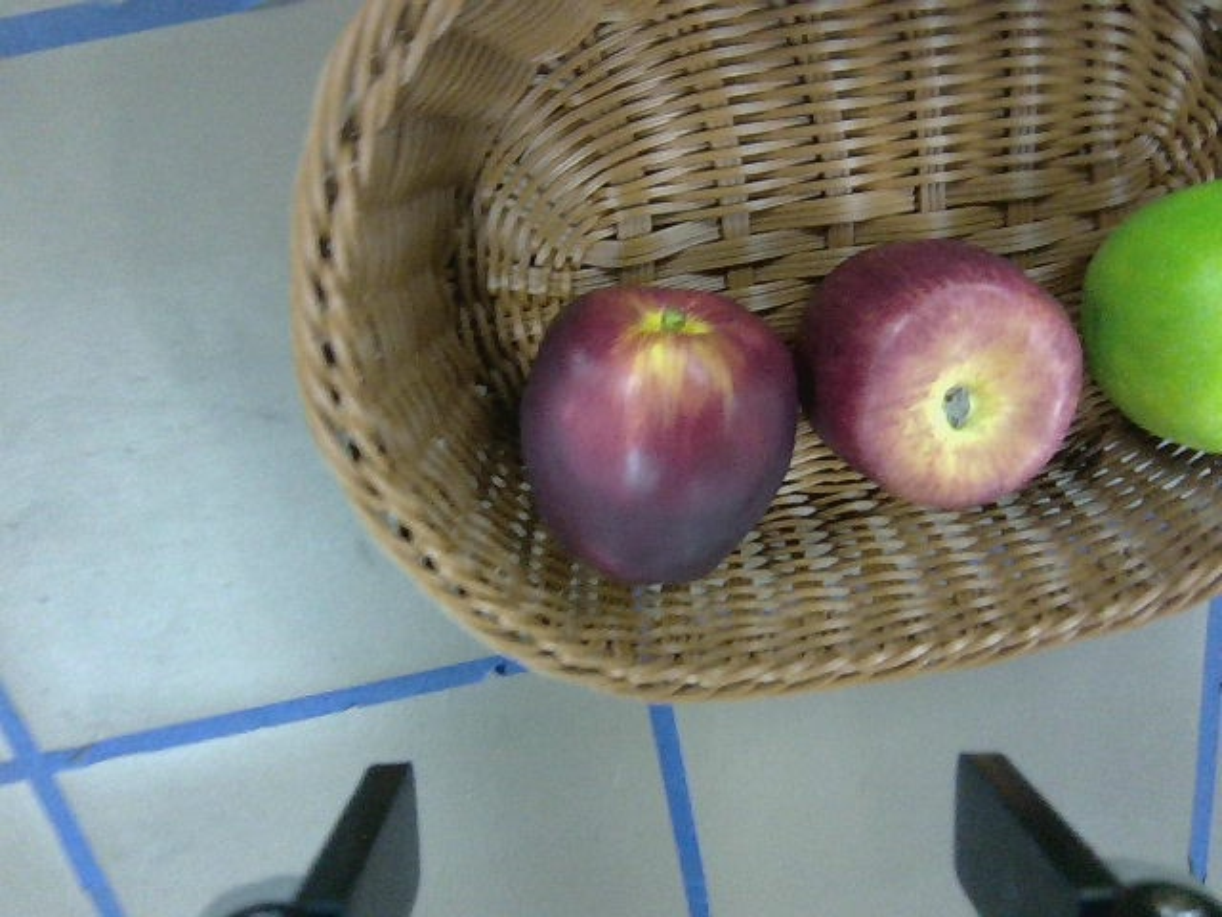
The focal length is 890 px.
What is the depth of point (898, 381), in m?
0.237
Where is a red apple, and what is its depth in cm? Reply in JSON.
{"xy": [659, 400], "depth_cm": 22.0}
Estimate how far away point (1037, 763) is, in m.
0.387
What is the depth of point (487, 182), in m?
0.271
